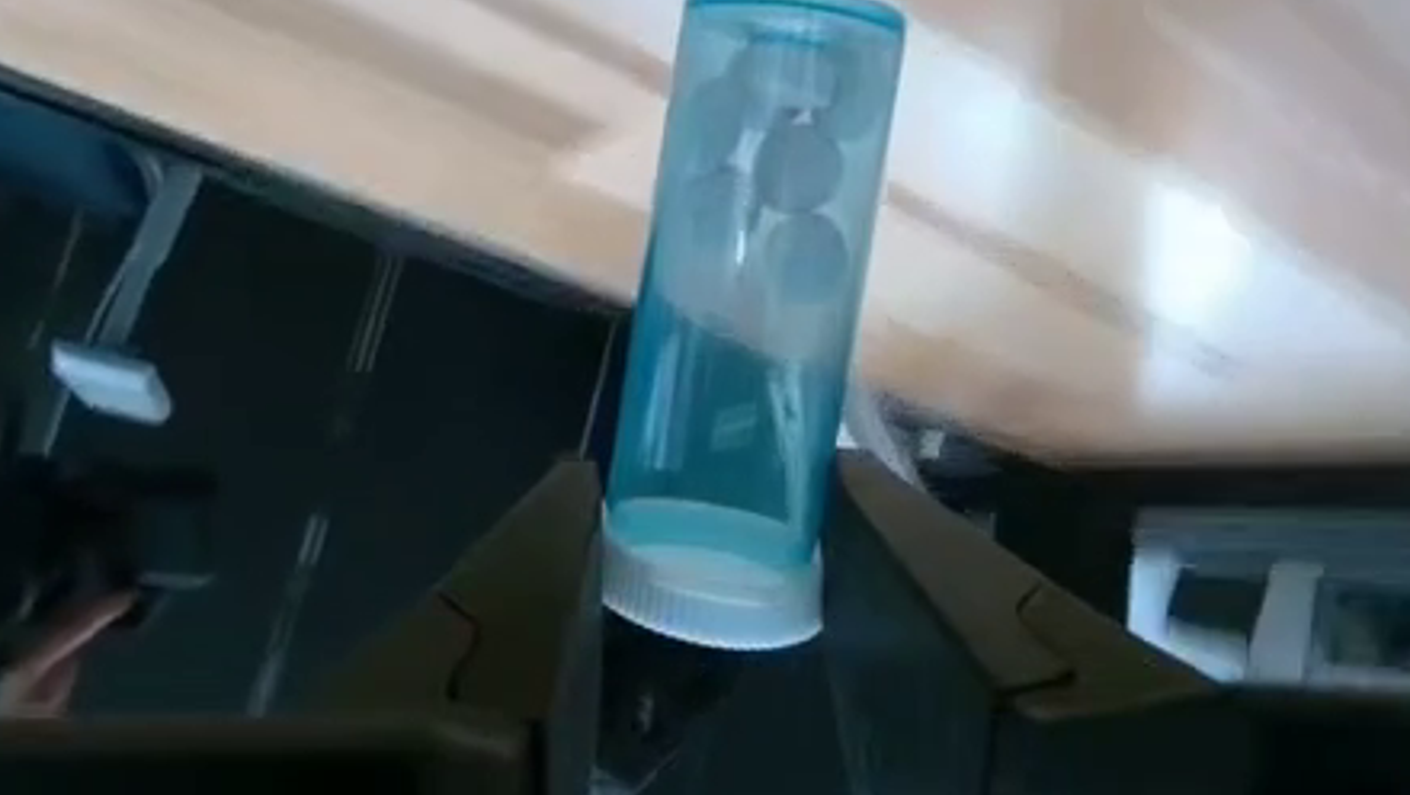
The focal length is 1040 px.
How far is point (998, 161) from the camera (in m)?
0.175
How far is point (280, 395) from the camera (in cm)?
121.9
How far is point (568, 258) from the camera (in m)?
0.259
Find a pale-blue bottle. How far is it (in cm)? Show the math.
Pixel: (748, 293)
Edge pixels: (634, 298), (853, 330)
Apparent span = √((853 - 634)² + (330 - 298)²) = 221 px
Real span ≈ 2.2 cm
Depth = focal length · real span / apparent span = 1040 · 2.2 / 221 = 10.4 cm
